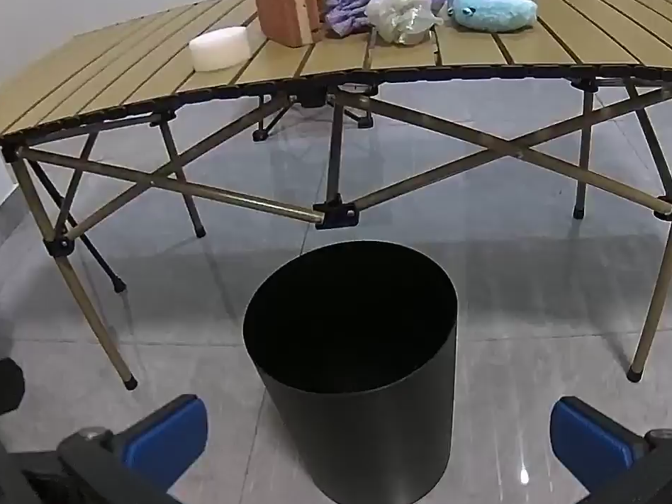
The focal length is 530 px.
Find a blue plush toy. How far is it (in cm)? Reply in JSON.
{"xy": [479, 9], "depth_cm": 46.0}
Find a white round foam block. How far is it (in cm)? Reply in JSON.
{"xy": [223, 47], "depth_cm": 46.7}
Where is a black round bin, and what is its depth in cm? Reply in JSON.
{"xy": [349, 332], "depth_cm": 68.7}
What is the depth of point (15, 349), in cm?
93.0
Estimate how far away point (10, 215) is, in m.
1.298
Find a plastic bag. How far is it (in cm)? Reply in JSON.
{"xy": [400, 15], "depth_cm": 43.8}
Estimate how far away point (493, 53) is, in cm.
42.5
